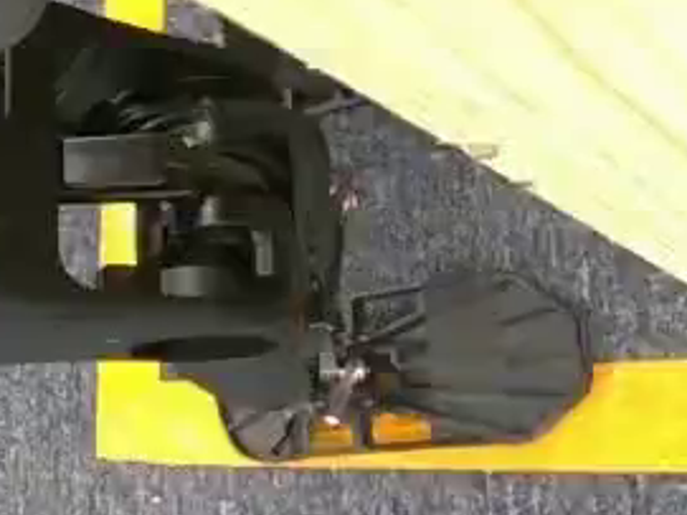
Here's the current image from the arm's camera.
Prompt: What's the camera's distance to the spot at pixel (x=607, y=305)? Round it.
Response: 22 inches

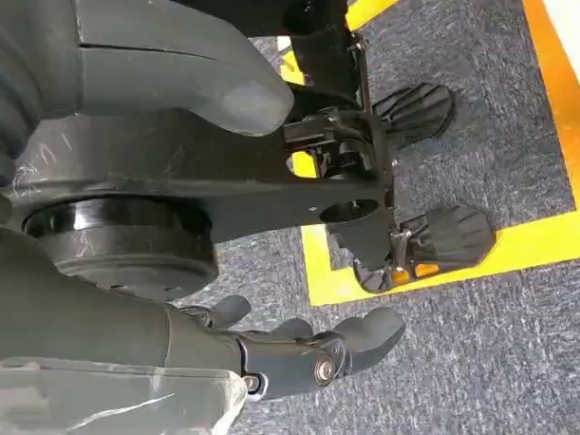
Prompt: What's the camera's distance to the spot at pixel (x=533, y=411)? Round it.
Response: 18 inches

